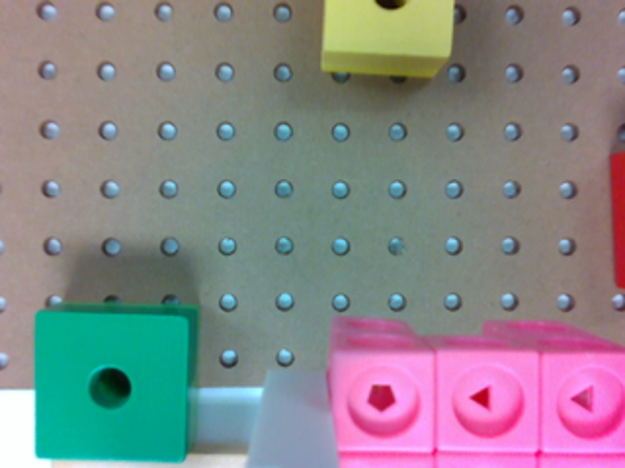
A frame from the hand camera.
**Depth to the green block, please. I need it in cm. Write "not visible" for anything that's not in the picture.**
25 cm

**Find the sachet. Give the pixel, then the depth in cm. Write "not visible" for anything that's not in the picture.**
not visible

